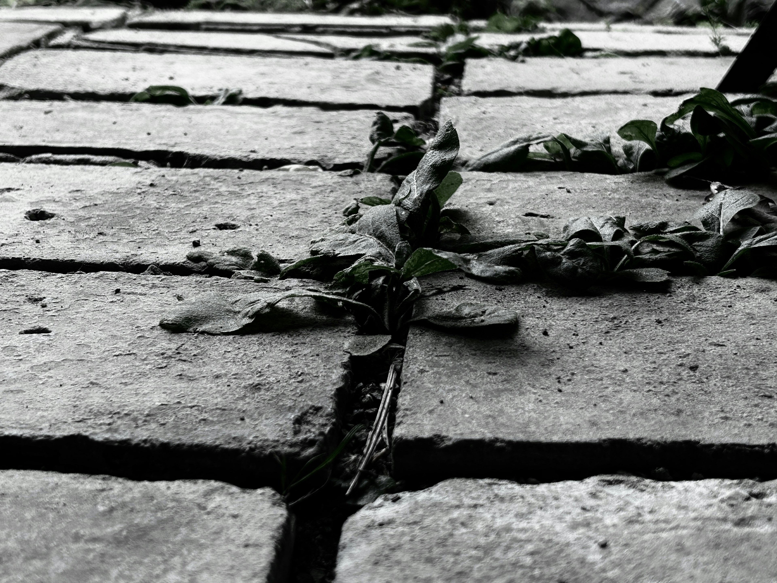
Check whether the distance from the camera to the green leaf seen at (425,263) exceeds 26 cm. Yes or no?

yes

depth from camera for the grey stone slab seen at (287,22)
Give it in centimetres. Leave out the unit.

71.5

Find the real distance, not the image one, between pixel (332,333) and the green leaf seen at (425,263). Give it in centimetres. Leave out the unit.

3.9

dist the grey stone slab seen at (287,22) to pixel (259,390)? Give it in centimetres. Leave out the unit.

40.2

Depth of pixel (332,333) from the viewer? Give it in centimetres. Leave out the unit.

38.9

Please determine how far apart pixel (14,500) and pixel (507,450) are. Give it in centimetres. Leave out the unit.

14.7

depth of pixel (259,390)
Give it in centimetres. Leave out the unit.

36.6

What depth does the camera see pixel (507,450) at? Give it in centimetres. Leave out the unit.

35.1

